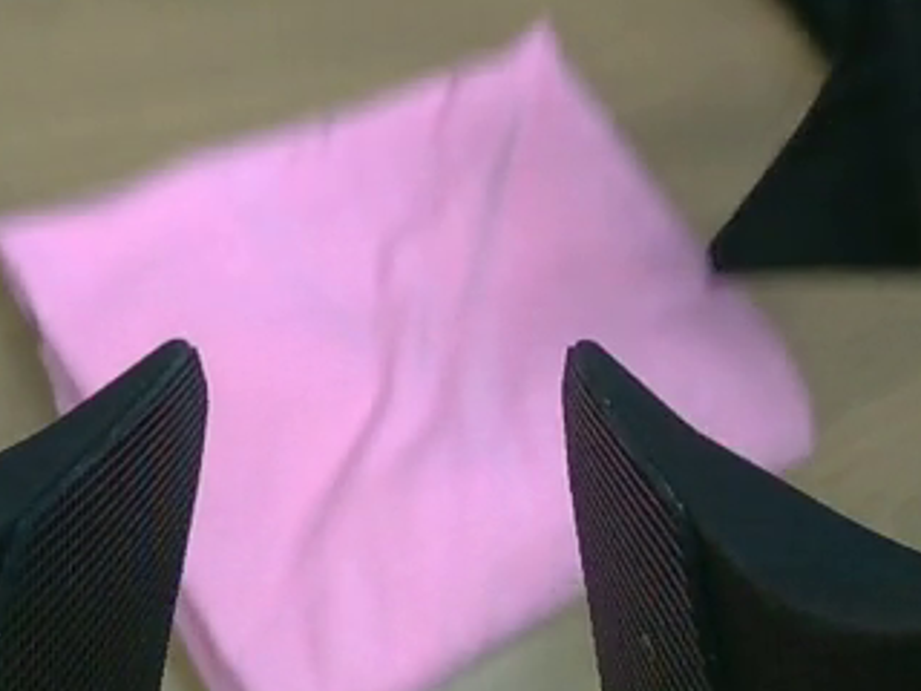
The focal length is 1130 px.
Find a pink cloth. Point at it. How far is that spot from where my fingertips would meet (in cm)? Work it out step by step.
Where the fingertips would meet: pixel (381, 355), depth ≈ 14.9 cm
Pink cloth: pixel (381, 272), depth ≈ 44.3 cm
Ahead = object depth - fingertip depth = 44.3 - 14.9 = 29.4 cm
Right of the fingertips ≈ -1.2 cm
Down from the fingertips ≈ -0.1 cm
Total distance = √(ahead² + right² + down²) = √(29.4² + (-1.2)² + (-0.1)²) = 29.4 cm
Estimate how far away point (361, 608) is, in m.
0.367
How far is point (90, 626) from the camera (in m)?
0.100
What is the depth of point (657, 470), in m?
0.098
